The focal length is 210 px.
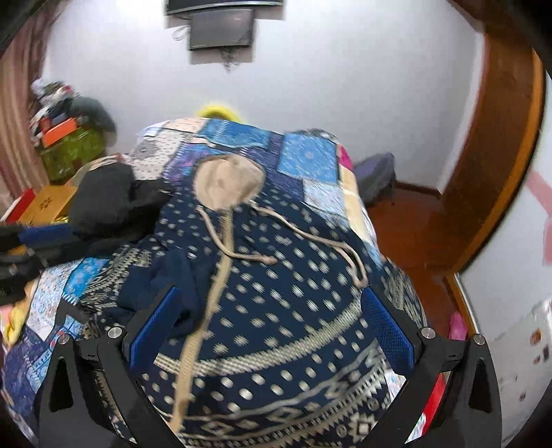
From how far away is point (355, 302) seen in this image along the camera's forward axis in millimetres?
241

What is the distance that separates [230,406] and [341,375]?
0.11 meters

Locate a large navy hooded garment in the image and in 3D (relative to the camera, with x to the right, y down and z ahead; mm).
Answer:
(296, 286), at (34, 72, 257)

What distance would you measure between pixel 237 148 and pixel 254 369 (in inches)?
24.35

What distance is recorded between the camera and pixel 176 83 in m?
1.08

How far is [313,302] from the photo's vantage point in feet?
0.79

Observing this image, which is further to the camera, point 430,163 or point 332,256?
point 430,163

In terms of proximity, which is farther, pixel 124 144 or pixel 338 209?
pixel 124 144

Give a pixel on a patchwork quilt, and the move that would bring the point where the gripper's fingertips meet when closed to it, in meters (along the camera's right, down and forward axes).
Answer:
(306,155), offset (0.122, -0.276, 0.537)

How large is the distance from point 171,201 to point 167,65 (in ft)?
4.20

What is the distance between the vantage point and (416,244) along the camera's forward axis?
1.18 metres

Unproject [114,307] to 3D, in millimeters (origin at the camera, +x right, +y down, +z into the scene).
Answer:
(-219, 112, 227)

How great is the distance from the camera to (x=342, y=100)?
3.919ft

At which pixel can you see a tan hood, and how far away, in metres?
[227, 182], 0.350 metres

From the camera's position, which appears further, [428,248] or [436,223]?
[436,223]

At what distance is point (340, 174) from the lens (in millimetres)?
666

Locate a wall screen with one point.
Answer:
(220,29)

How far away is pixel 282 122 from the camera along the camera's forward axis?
4.372 ft

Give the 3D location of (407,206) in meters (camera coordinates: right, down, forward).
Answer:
(1.128, -0.173, 1.474)

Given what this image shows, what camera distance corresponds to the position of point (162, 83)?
1.07 meters

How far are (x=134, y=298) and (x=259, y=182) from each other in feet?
1.01
